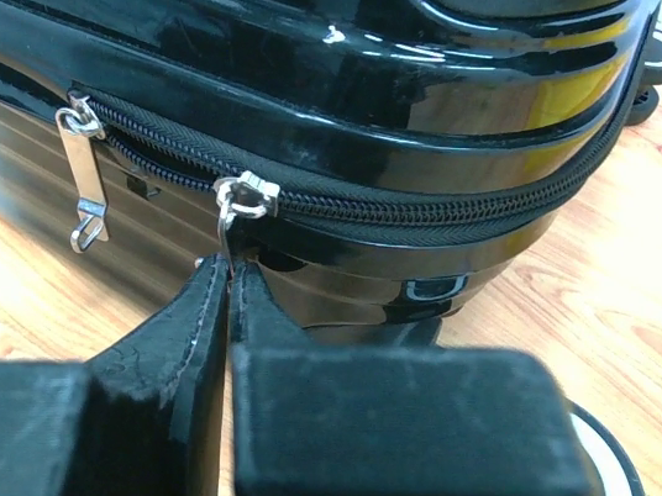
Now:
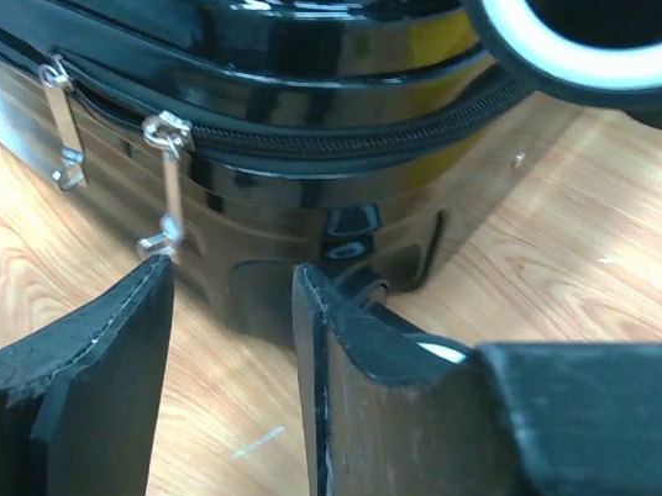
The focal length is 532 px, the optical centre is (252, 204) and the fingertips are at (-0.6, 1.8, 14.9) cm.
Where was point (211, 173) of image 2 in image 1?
[294, 238]
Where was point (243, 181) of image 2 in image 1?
[333, 248]
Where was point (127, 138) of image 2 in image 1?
[168, 187]
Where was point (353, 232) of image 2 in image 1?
[436, 296]
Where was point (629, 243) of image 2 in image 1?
[610, 240]
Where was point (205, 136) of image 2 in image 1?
[300, 203]
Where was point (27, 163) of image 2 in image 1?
out of view
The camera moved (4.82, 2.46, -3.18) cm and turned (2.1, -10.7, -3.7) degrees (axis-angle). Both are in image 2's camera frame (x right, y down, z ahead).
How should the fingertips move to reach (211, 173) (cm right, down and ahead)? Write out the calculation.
In image 1: (294, 238)
Lens distortion: small
Without the rotation = (294, 238) rotated by (-2.1, 10.7, 3.7) degrees = (394, 265)
Disparity in x = 394 − 211 = 183 px
Pixels from centre = 394 − 252 = 142 px
Depth = (focal length × move right − pixels from centre × move ahead) / disparity = (532 × 4.82 − 142 × (-3.18)) / 183 = (2564.24 − (-451.56)) / 183 = 3015.8 / 183 = 16.5 cm
Right of the camera = (x − centre x) × depth / focal length = (211 − 252) × 16.5 / 532 = -1.3 cm
Down from the camera = (y − centre y) × depth / focal length = (173 − 204) × 16.5 / 532 = -1.0 cm
From the fingertips = (right, down, depth) − fingertips = (-1.3, -1.0, 16.5) − (-0.6, 1.8, 14.9) = (-0.7, -2.8, 1.6) cm
Between the fingers? no
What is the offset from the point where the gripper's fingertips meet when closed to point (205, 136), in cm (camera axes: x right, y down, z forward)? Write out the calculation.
In image 1: (300, 203)
Lens distortion: small
Without the rotation = (300, 203) rotated by (-2.1, 10.7, 3.7) degrees = (402, 229)
Disparity in x = 402 − 205 = 197 px
Pixels from centre = 402 − 252 = 150 px
Depth = (focal length × move right − pixels from centre × move ahead) / disparity = (532 × 4.82 − 150 × (-3.18)) / 197 = (2564.24 − (-477)) / 197 = 3041.24 / 197 = 15.4 cm
Right of the camera = (x − centre x) × depth / focal length = (205 − 252) × 15.4 / 532 = -1.4 cm
Down from the camera = (y − centre y) × depth / focal length = (136 − 204) × 15.4 / 532 = -2.0 cm
From the fingertips = (right, down, depth) − fingertips = (-1.4, -2.0, 15.4) − (-0.6, 1.8, 14.9) = (-0.8, -3.8, 0.5) cm
Between the fingers? no
